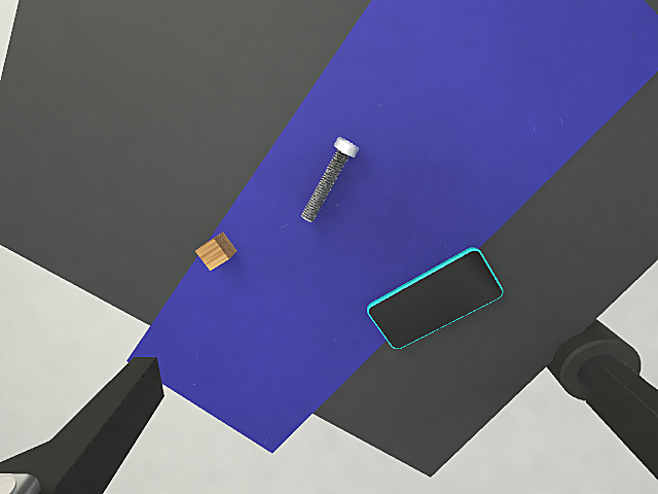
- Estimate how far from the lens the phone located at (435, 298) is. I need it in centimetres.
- About 40.6 cm.
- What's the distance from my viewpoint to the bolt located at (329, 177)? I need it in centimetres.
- About 35.9 cm.
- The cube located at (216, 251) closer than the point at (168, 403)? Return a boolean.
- True
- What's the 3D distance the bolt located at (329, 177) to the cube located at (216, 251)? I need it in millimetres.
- About 152 mm.
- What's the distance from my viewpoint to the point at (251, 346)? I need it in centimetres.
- About 45.8 cm.
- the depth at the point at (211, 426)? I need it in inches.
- About 57.1 in.
